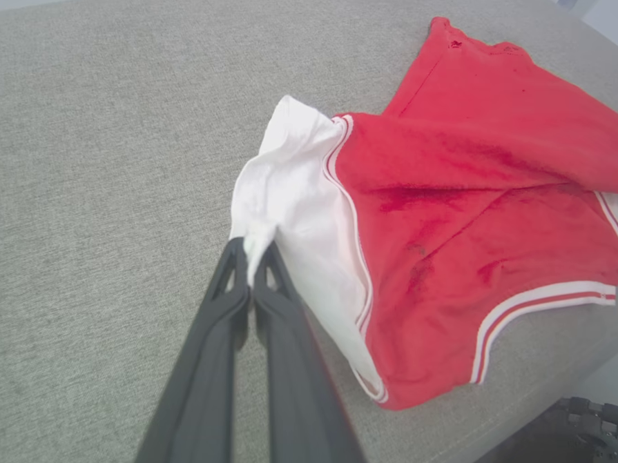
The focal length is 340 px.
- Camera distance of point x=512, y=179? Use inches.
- 10.1 inches
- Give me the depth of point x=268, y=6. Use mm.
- 350 millimetres
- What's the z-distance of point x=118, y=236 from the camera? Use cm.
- 18.9 centimetres
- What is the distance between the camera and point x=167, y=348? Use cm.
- 17.3 centimetres
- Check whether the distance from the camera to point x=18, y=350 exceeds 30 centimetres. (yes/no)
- no
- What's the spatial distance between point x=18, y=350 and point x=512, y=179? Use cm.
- 32.6 centimetres
